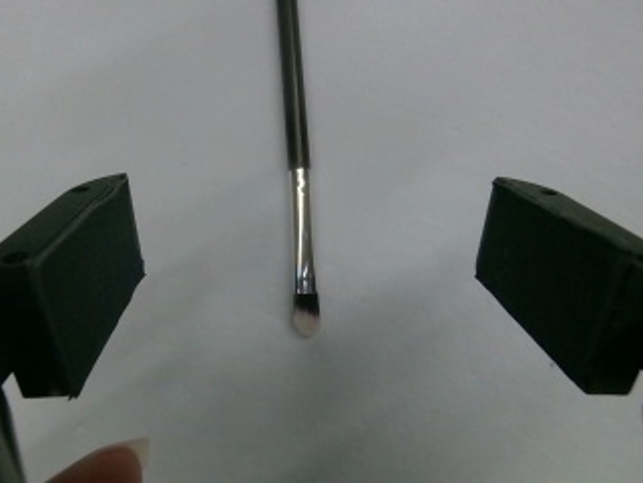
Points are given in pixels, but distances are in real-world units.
Question: Could you work out the distance between point 81,103 and point 181,282? Tell me briefly.
Answer: roughly 7.1 cm

Question: Camera distance of point 344,234? Tell me briefly.
Answer: 14.8 cm, roughly.

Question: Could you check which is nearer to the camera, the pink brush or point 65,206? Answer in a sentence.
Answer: I can't tell, because I don't see any pink brush.

